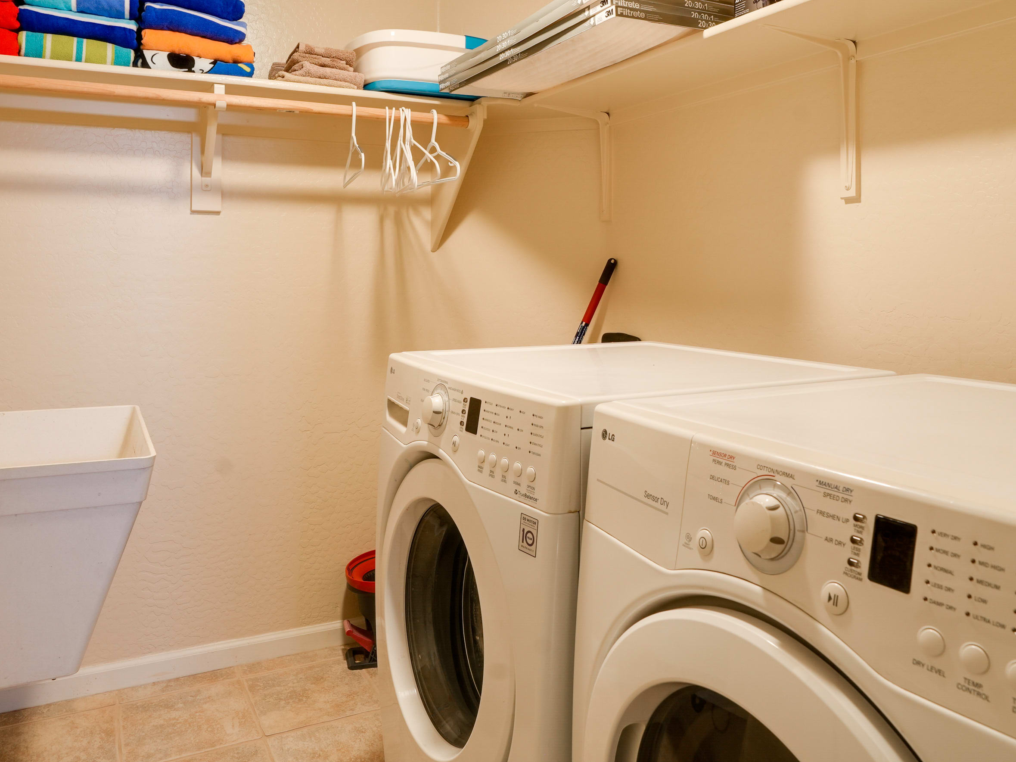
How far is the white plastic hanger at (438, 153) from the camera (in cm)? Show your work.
Opposite edges: (437, 110), (431, 185)
Physical span ≈ 22.5 cm
Span in pixels = sqrt((437 - 431)^2 + (185 - 110)^2) = 75 px
Focal length ≈ 740 px
Depth = focal length * physical span / span in pixels = 740 * 22.5 / 75 = 222.0 cm
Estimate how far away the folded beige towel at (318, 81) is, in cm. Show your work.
Opposite edges: (269, 70), (362, 81)
Physical span ≈ 26.7 cm
Span in pixels = sqrt((362 - 269)^2 + (81 - 70)^2) = 94 px
Depth = focal length * physical span / span in pixels = 740 * 26.7 / 94 = 210.2 cm
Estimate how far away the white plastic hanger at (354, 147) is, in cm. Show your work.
Opposite edges: (355, 103), (345, 186)
Physical span ≈ 25.7 cm
Span in pixels = sqrt((355 - 345)^2 + (186 - 103)^2) = 84 px
Depth = focal length * physical span / span in pixels = 740 * 25.7 / 84 = 226.4 cm
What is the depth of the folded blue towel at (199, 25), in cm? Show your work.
Opposite edges: (140, 13), (246, 32)
Physical span ≈ 28.7 cm
Span in pixels = sqrt((246 - 140)^2 + (32 - 13)^2) = 108 px
Depth = focal length * physical span / span in pixels = 740 * 28.7 / 108 = 196.6 cm
